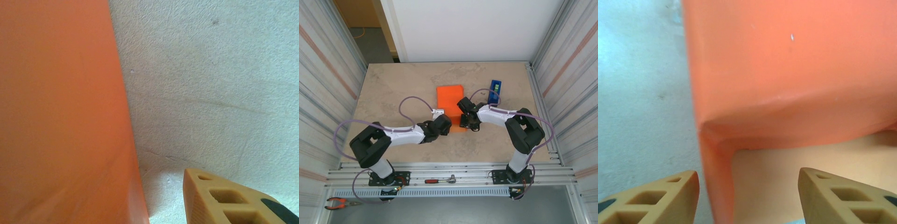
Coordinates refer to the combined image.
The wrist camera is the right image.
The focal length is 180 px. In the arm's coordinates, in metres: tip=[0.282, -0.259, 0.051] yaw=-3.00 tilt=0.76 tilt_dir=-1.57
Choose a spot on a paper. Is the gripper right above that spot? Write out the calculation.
Paper: pixel (785, 70)
Where the gripper would land: (740, 174)
Error right in the image ≈ 0.009 m
Error up in the image ≈ 0.041 m
Image right, in the arm's axes = (cos(yaw), sin(yaw)) = (cos(-3.00), sin(-3.00)) = (-0.990, -0.141)
Image up, in the arm's axes = (-sin(yaw), cos(yaw)) = (0.141, -0.990)
Move = error right × image right + error up × image up = 0.009 × (-0.990, -0.141) + 0.041 × (0.141, -0.990) = (-0.003, -0.042) m
New position = tip + move = (0.282, -0.259) + (-0.003, -0.042) = (0.279, -0.301) m
Length of the move = √((-0.003)² + (-0.042)²) = 0.042 m
Lined up (within 0.02 m)? 0.042 ≥ 0.02, so no
